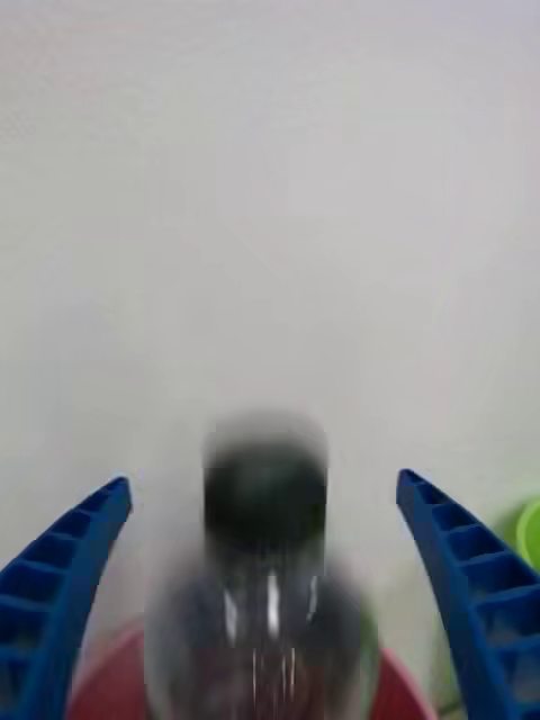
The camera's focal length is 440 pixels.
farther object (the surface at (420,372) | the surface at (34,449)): The surface at (420,372).
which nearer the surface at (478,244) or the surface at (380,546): The surface at (478,244).
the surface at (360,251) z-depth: 8 inches.
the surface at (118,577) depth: 9 inches.
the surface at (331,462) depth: 9 inches.
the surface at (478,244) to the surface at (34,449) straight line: 9 inches.
